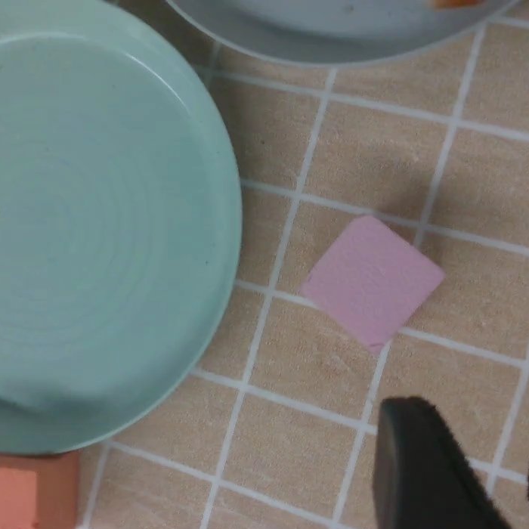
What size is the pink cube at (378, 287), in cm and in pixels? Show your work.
Actual span ≈ 3.4 cm
Endpoints: (330, 247), (411, 314)
Span in pixels = √((411 − 330)² + (314 − 247)²) = 105 px
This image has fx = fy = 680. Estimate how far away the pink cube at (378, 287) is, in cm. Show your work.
Distance from the camera = focal length × actual span / span in pixels = 680 × 3.4 / 105 = 22.0 cm
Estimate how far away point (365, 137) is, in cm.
26.2
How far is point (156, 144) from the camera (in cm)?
27.9
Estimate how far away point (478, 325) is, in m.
0.25
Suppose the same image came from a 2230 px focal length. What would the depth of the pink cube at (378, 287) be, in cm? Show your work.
Distance from the camera = focal length × actual span / span in pixels = 2230 × 3.4 / 105 = 72.2 cm
